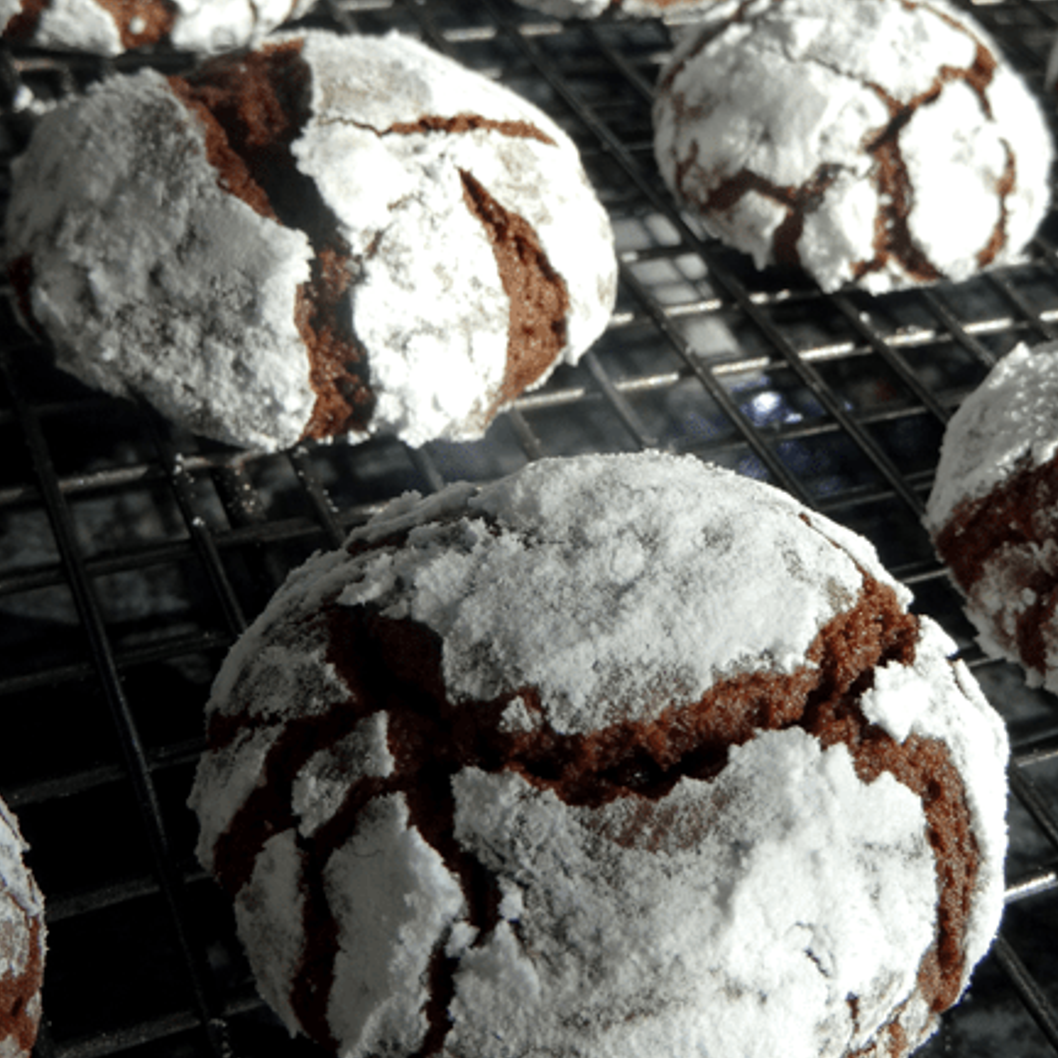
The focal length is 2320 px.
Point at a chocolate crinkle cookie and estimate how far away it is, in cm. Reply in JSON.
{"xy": [603, 821], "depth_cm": 12.9}
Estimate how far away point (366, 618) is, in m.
0.141
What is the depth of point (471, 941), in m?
0.127
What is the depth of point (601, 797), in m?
0.131
